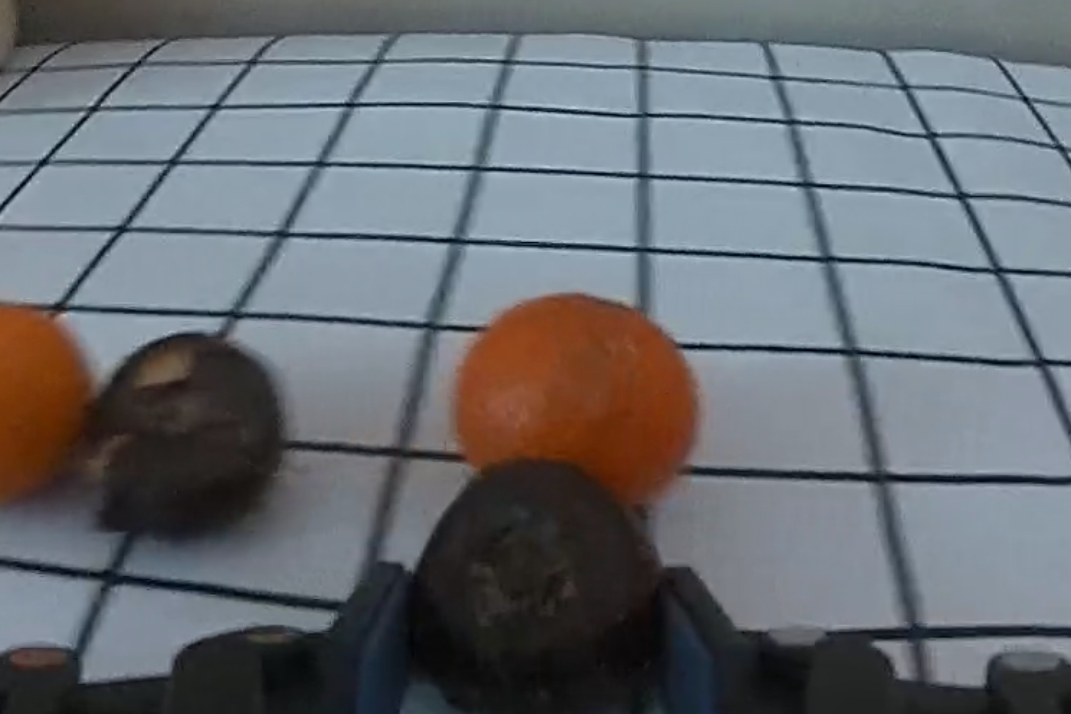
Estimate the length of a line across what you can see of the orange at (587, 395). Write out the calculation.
Physical size ≈ 4.2 cm
Opposite edges: (459, 364), (698, 423)
Size in pixels = √((698 - 459)² + (423 - 364)²) = 246 px
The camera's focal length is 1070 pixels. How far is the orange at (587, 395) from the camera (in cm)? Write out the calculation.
Depth = focal length × physical size / size in pixels = 1070 × 4.2 / 246 = 18.3 cm
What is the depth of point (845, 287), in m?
0.259
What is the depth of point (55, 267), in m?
0.267
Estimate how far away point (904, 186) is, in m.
0.301
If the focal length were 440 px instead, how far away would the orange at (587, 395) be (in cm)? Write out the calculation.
Depth = focal length × physical size / size in pixels = 440 × 4.2 / 246 = 7.5 cm
